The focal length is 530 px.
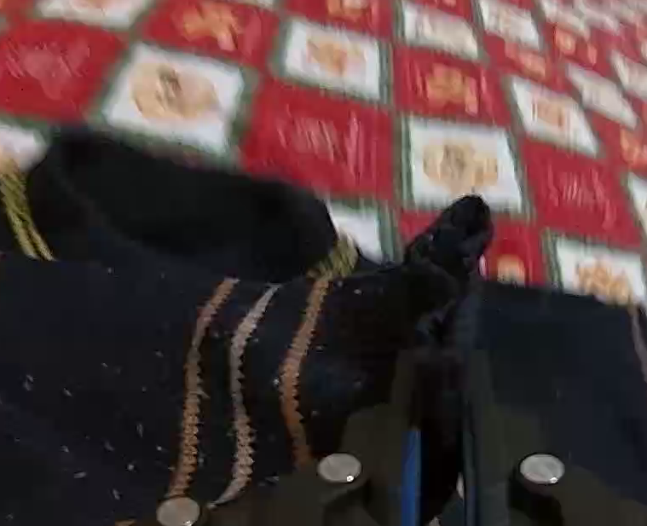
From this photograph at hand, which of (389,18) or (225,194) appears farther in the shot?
(389,18)

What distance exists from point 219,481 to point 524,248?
223mm

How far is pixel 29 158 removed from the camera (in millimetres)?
242

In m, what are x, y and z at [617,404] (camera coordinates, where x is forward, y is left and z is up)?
(0.226, -0.145, -0.075)

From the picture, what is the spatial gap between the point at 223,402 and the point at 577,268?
235mm

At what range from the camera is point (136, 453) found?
0.18 m

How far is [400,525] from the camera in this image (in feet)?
0.23

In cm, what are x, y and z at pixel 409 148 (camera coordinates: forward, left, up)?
(33.7, -5.6, 7.6)

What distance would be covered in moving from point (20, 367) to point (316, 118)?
0.23m

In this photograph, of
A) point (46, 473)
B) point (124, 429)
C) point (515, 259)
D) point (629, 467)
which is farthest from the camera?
point (515, 259)

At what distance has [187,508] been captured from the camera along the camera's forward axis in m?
0.07

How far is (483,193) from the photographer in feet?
1.05

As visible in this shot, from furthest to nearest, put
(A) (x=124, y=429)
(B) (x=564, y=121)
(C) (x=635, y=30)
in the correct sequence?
(C) (x=635, y=30)
(B) (x=564, y=121)
(A) (x=124, y=429)

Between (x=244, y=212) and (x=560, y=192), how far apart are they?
9.13 inches

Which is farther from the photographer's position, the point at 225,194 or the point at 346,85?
the point at 346,85

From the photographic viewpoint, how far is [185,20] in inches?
13.58

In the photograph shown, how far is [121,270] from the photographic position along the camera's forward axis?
0.701 feet

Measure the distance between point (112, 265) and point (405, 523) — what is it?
0.601 feet

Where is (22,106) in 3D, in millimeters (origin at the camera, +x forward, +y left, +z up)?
(255, 178, 84)

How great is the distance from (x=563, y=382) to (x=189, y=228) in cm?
19.2

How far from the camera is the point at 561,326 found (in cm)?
24.0

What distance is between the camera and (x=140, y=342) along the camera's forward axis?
0.642 feet
